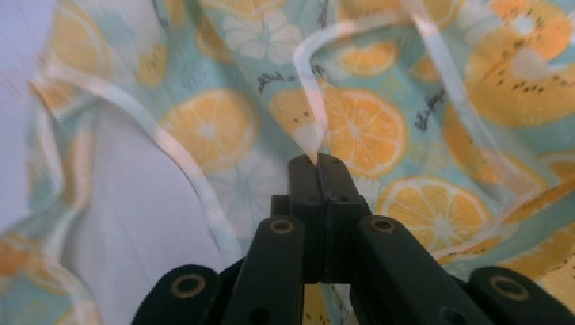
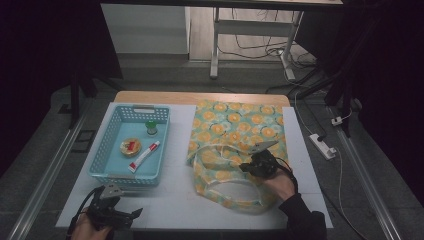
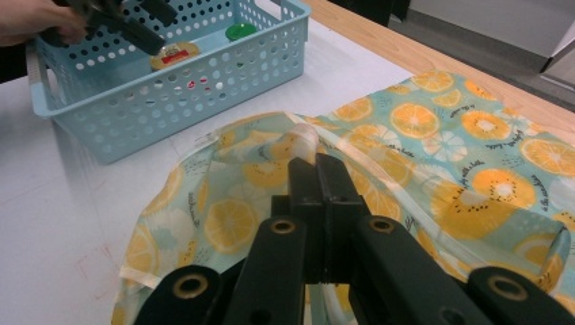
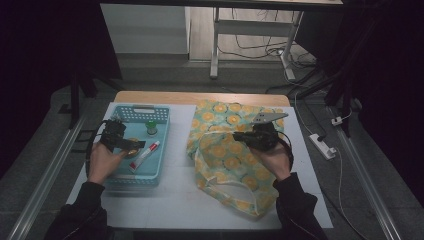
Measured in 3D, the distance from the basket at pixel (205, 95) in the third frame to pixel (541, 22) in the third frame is 156 cm.
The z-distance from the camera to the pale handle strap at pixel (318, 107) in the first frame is 13 cm.
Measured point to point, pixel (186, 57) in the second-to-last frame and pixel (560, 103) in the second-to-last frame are 150 cm apart.
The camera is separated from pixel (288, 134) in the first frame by 13 cm.
